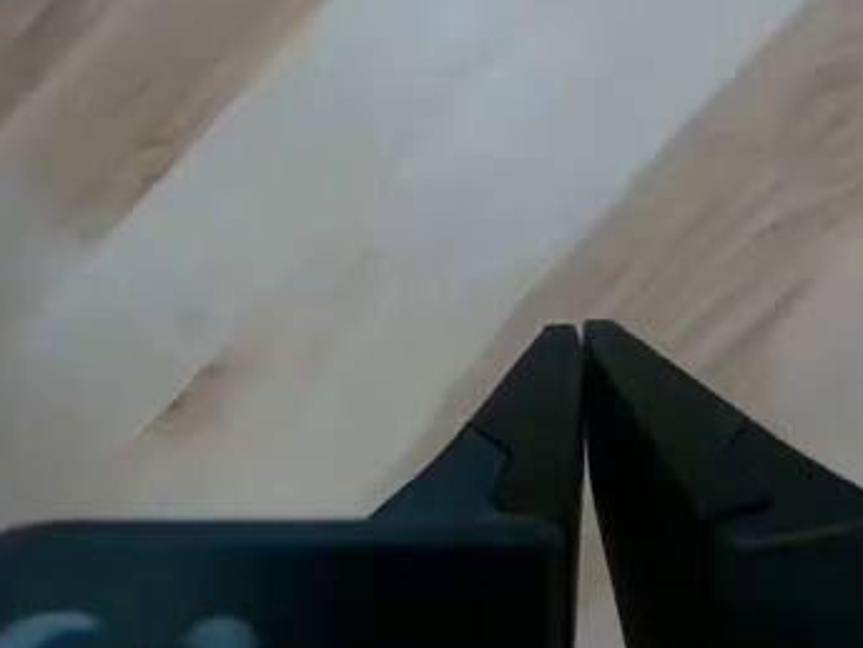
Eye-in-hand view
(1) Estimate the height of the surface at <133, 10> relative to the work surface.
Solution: Approximately 0.000 m
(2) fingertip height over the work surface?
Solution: Approximately 0.089 m
